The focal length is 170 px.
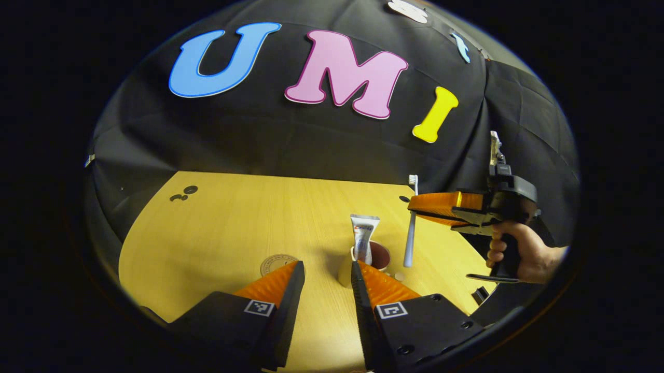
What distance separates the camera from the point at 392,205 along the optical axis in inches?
24.84

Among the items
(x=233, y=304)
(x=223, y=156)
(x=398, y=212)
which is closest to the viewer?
(x=233, y=304)

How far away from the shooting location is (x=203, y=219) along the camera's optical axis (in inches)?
13.48

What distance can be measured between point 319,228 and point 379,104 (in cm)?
49.8

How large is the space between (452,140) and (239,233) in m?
0.969

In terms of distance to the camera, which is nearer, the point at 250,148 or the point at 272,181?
the point at 250,148

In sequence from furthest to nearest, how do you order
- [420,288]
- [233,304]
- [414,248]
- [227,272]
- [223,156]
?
[223,156]
[414,248]
[420,288]
[227,272]
[233,304]

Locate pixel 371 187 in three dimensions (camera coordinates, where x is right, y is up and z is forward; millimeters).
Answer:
(181, 30, 726)

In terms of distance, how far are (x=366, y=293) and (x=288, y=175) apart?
0.598 m

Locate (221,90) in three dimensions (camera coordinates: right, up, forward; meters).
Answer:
(-0.313, 0.335, 0.311)

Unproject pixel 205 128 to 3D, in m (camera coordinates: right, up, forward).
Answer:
(-0.406, 0.239, 0.387)

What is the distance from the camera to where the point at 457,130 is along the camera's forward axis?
59.9cm

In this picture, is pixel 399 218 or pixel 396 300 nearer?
pixel 396 300

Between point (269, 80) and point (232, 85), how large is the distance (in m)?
0.110

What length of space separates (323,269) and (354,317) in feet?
0.461

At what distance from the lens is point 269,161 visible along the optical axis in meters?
0.569

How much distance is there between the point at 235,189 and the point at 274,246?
28.0 cm

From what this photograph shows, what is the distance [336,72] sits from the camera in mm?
372

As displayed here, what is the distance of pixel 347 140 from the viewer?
0.571 meters

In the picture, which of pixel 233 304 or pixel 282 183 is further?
pixel 282 183

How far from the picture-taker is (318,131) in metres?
0.522

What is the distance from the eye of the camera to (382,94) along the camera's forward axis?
454 mm

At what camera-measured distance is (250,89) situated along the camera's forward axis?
34.8 centimetres
